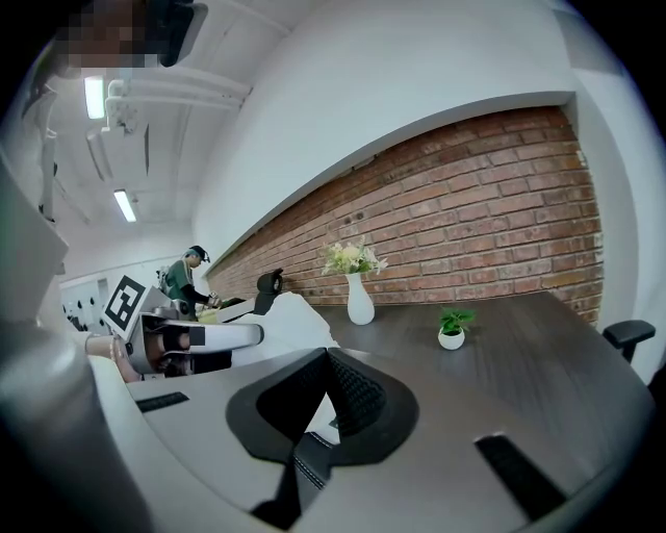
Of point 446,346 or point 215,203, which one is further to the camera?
point 215,203

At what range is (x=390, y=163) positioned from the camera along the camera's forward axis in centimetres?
58.4

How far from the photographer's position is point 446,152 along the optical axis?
438 millimetres

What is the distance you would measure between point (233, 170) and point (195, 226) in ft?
9.051

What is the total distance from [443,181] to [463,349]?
57.2 centimetres

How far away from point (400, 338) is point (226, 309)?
1314 millimetres

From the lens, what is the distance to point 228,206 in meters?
1.411

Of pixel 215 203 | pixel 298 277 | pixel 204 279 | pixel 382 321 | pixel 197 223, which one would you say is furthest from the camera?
pixel 204 279

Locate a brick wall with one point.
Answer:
(489, 198)

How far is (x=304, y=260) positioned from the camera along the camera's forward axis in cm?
102.7

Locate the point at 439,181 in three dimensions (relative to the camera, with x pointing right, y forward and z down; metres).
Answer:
(0.421, 0.487, -0.339)

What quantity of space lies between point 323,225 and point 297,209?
0.815 ft

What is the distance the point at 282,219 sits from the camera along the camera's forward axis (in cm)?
109.1

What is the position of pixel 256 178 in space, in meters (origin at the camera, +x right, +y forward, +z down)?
(-0.543, 1.003, -0.672)

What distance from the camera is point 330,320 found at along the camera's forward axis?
71.8 cm

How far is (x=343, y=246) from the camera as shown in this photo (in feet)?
2.679

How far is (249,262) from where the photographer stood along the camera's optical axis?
1.586 metres

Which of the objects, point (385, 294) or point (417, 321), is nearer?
point (417, 321)
